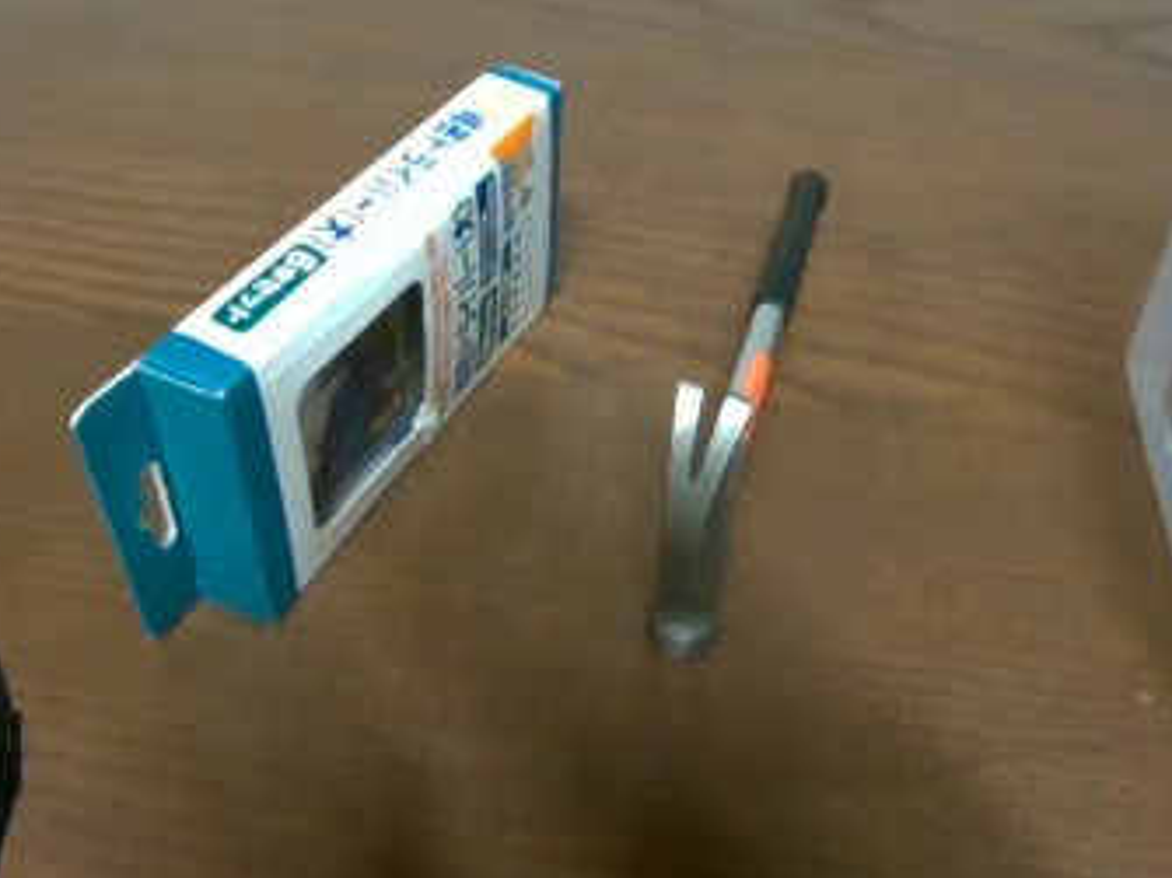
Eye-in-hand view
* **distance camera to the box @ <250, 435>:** 22.4 cm
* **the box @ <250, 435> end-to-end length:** 14.5 cm
